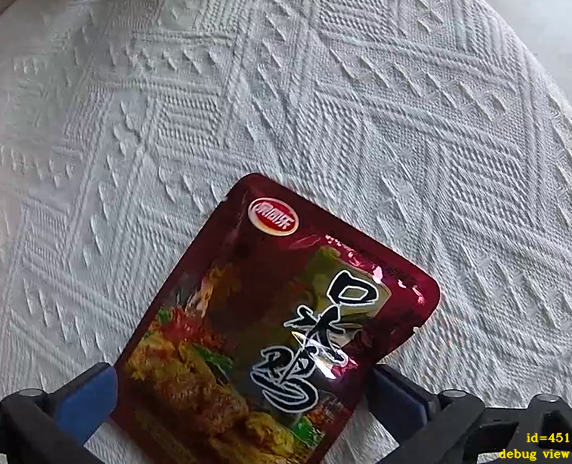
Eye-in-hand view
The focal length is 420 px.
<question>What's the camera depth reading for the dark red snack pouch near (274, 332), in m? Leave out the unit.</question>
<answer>0.129</answer>
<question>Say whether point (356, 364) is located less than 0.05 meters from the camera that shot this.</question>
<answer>nope</answer>
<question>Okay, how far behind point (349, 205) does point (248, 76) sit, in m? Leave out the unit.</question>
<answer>0.033</answer>
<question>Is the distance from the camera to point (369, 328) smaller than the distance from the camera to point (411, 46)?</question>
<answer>yep</answer>
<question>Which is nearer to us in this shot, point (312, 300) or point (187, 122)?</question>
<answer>point (312, 300)</answer>
